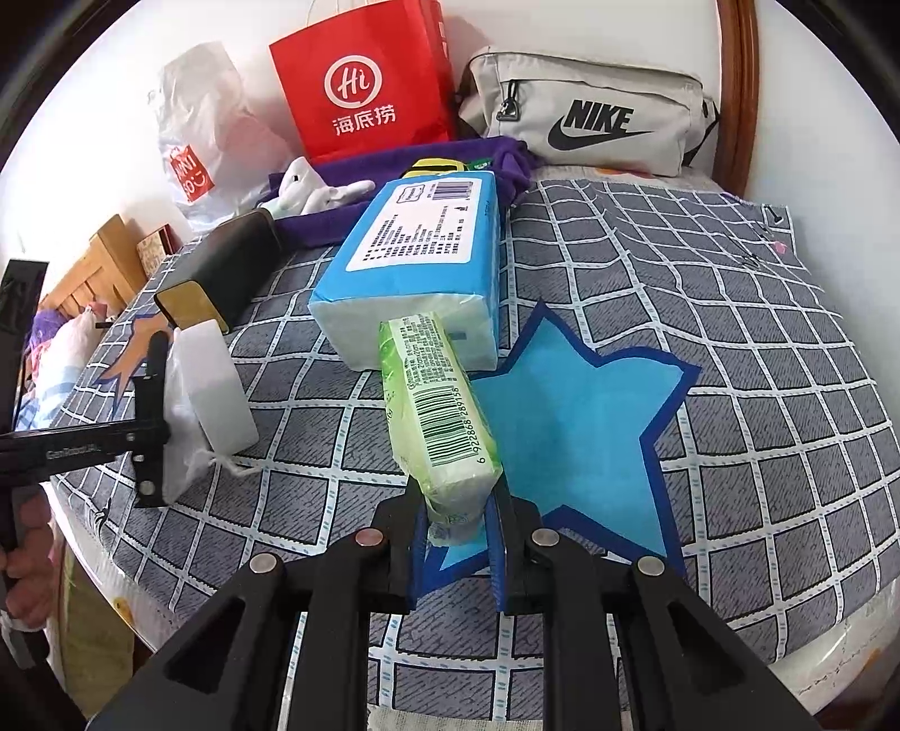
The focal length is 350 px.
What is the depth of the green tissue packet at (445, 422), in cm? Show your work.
Real size ≈ 3.1 cm
Edges: (391, 446), (480, 408)
Size in the image = √((480 - 391)² + (446 - 408)²) = 97 px
Distance = focal length · real size / size in the image = 350 · 3.1 / 97 = 11.2 cm
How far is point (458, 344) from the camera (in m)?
0.168
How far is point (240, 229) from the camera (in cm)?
24.7
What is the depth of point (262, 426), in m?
0.181
